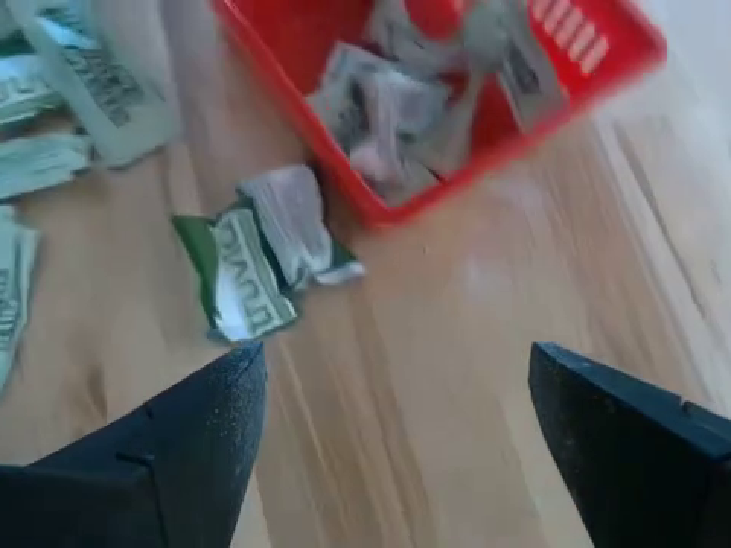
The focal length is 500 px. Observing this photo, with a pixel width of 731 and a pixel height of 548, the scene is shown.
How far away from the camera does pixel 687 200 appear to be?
20.5 centimetres

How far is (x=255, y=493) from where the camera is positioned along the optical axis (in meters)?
0.162

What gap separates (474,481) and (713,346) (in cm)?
10.6

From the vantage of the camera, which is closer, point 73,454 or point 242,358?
point 73,454

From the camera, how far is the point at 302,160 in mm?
198

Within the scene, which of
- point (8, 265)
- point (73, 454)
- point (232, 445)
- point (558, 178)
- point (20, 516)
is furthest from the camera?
point (558, 178)

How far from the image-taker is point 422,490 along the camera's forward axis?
0.165 meters

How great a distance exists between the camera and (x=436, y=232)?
193mm

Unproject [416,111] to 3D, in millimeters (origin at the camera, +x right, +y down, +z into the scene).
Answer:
(20, -64, 195)

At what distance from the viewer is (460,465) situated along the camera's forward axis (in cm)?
16.9

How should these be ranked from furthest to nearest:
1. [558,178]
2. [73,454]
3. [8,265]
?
[558,178], [8,265], [73,454]

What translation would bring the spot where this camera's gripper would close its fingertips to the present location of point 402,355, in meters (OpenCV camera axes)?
(0.004, 0.011, 0.069)

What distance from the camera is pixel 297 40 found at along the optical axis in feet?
0.701

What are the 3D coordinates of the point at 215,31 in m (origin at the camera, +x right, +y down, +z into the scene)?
(-0.066, -0.106, 0.213)

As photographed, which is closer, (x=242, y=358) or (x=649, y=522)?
(x=649, y=522)

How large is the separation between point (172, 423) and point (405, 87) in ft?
0.540

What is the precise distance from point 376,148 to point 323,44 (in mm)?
59

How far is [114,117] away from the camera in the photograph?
0.186 metres

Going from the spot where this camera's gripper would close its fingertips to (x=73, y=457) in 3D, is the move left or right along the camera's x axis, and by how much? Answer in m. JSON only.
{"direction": "left", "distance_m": 0.045}

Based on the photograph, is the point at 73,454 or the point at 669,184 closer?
the point at 73,454

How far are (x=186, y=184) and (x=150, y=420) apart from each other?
0.461 feet

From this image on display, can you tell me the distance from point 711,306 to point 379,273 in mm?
130

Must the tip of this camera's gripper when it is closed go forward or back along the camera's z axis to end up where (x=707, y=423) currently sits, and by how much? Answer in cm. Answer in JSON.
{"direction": "back", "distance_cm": 4.0}

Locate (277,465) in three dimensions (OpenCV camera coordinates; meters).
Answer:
(-0.029, 0.064, 0.165)

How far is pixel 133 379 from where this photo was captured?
16.9cm

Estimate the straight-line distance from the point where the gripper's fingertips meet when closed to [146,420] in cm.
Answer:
5.7

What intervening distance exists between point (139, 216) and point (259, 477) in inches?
4.16
